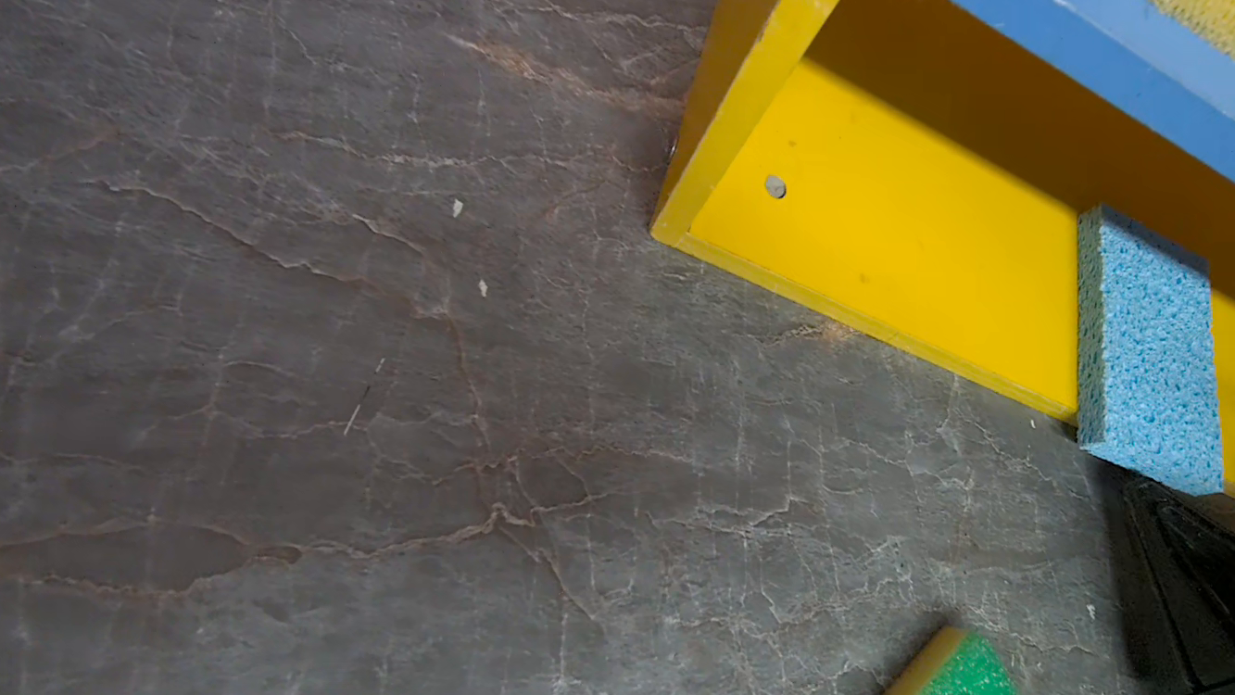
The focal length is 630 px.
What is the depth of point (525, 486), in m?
0.206
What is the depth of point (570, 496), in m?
0.210
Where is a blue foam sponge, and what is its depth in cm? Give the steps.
Location: (1150, 409)
Endpoints: (1151, 231), (1151, 476)
Span in pixels = 476 - 231 = 245 px
True span ~ 12.0 cm
Distance from the camera = focal length * true span / span in pixels = 630 * 12.0 / 245 = 30.9 cm
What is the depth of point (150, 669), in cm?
16.1
